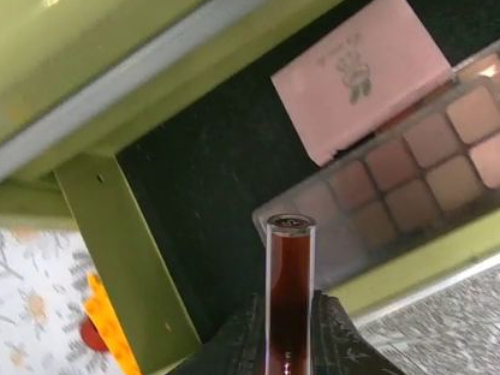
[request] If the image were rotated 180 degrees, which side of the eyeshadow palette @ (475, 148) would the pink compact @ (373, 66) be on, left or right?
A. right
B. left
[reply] A
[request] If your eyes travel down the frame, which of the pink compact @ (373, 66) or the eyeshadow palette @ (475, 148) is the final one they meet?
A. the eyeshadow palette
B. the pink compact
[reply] A
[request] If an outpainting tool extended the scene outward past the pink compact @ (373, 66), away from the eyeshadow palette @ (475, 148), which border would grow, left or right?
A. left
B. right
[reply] A
